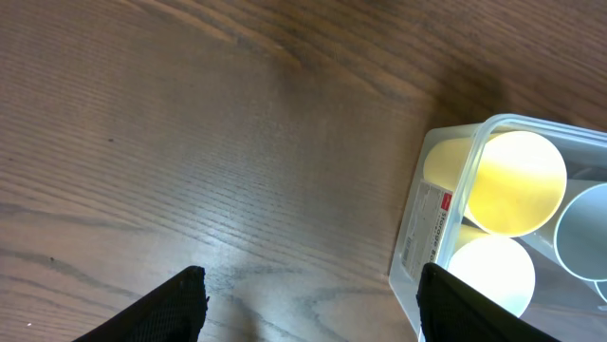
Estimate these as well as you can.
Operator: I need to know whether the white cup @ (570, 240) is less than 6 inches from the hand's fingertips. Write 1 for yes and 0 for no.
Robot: 0
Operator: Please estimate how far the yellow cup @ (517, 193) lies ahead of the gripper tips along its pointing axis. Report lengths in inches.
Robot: 5.3
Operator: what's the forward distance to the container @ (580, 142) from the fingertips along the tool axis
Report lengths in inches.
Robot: 4.9
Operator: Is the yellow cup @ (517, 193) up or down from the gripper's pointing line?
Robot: down
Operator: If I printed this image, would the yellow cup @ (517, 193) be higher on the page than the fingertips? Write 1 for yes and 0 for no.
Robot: 1
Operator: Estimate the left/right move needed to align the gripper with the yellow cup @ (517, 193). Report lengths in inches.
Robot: right 6.5
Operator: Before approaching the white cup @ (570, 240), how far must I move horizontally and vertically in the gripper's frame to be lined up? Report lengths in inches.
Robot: right 8.3, down 3.3
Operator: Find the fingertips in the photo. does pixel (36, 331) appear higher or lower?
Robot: lower
